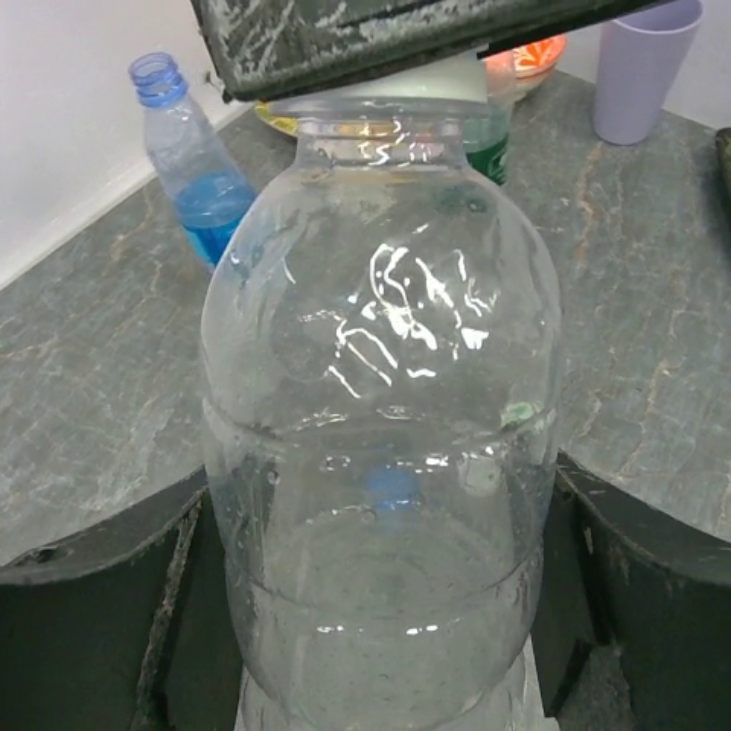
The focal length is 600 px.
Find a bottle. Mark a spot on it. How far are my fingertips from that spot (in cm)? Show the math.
Where the fingertips would meet: at (393, 442), depth: about 14.9 cm
Bottle: at (210, 194), depth: about 43.6 cm
Ahead = object depth - fingertip depth = 43.6 - 14.9 = 28.7 cm
Right of the fingertips: about -13.7 cm
Down from the fingertips: about -14.6 cm
Straight-line distance = sqrt(ahead^2 + right^2 + down^2) = sqrt(28.7^2 + (-13.7)^2 + (-14.6)^2) = 35.0 cm
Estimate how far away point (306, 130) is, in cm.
8.8
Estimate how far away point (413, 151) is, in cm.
8.5
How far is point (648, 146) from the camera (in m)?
0.622
